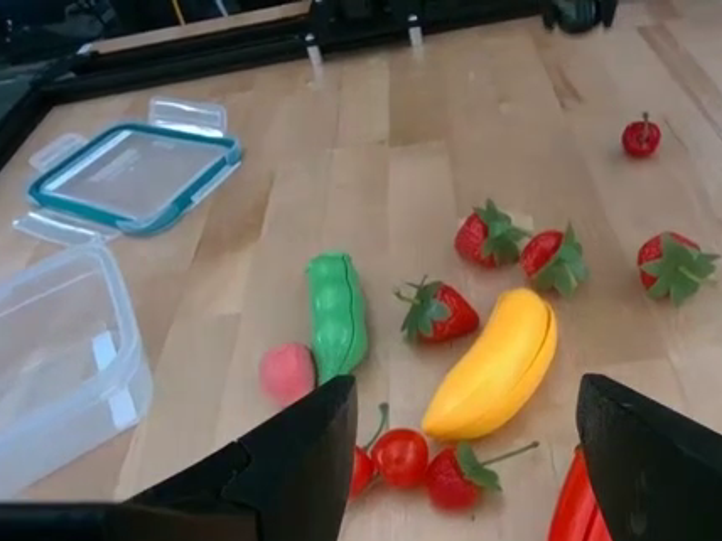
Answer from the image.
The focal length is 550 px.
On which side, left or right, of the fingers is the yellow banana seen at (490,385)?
right
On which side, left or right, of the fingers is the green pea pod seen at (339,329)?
left
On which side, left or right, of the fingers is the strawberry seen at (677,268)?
right
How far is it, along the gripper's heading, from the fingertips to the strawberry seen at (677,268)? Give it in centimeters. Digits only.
16.9
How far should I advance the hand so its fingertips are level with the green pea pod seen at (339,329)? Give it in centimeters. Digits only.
16.5
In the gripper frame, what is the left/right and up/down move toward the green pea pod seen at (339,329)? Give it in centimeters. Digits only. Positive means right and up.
-5.3, -5.1
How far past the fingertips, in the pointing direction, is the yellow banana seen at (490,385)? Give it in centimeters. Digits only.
12.0
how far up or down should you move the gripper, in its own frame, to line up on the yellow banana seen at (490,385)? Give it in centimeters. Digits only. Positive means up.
-5.9
